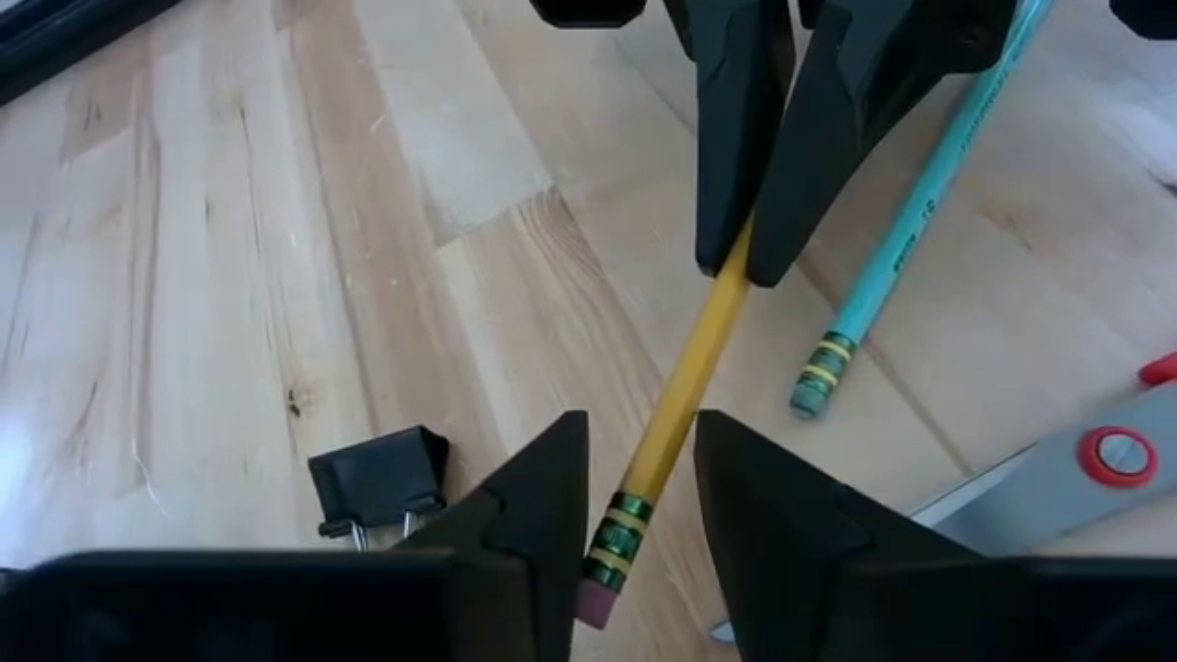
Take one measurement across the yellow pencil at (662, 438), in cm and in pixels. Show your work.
Physical size ≈ 7.7 cm
Opposite edges: (582, 620), (749, 243)
Size in pixels = √((749 - 582)² + (620 - 243)²) = 412 px
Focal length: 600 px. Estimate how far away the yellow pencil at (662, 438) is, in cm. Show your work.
Depth = focal length · physical size / size in pixels = 600 · 7.7 / 412 = 11.2 cm
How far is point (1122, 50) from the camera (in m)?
0.15
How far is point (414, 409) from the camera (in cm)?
16.9
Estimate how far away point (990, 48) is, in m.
0.13
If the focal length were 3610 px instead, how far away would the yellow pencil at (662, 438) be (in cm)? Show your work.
Depth = focal length · physical size / size in pixels = 3610 · 7.7 / 412 = 67.5 cm
